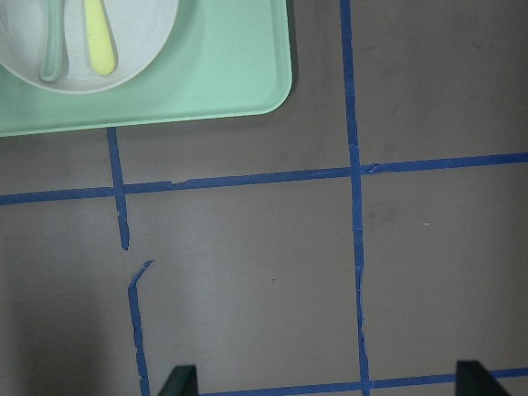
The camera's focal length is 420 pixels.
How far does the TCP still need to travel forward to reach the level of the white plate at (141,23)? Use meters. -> Roughly 0.268 meters ahead of the tips.
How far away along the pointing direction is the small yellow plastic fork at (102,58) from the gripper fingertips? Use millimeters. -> 264 millimeters in the pointing direction.
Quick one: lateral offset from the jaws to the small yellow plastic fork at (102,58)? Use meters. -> For the small yellow plastic fork at (102,58): 0.196 meters left.
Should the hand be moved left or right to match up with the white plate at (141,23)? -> Pretty sure it's left.
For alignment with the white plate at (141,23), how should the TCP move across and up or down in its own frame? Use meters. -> The sideways and vertical offset from the gripper's axis to the white plate at (141,23) is 0.160 meters left and 0.220 meters up.
